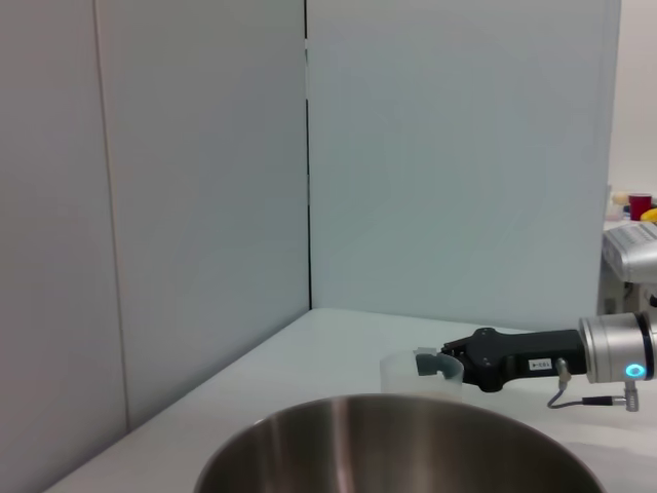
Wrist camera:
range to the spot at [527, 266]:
821 millimeters
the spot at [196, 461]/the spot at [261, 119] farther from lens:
the spot at [261, 119]
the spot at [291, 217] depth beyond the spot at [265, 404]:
230 millimeters
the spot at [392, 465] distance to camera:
427 millimeters
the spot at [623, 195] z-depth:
2026 millimeters
